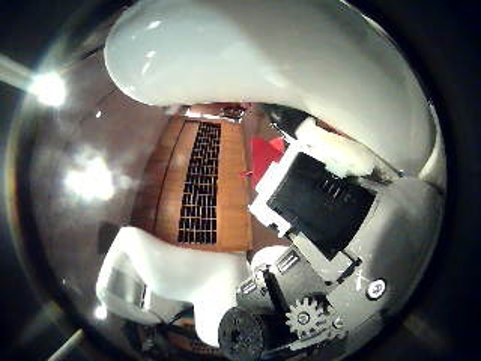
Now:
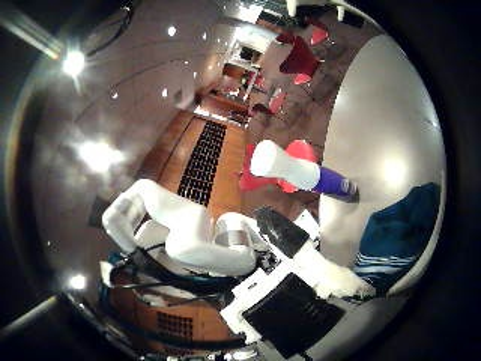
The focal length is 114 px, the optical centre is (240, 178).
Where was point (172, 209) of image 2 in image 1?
[188, 285]
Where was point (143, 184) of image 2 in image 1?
[127, 236]
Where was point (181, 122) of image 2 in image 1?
[173, 129]
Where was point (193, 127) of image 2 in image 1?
[186, 131]
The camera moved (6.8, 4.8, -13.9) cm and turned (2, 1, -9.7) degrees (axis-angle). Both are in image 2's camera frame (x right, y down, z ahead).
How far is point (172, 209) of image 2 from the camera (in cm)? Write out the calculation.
In image 1: (188, 285)
Lens distortion: too large to triangulate
Estimated depth ≈ 23.0 cm
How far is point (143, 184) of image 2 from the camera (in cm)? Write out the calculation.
In image 1: (127, 236)
Lens distortion: too large to triangulate
Estimated depth ≈ 25.0 cm
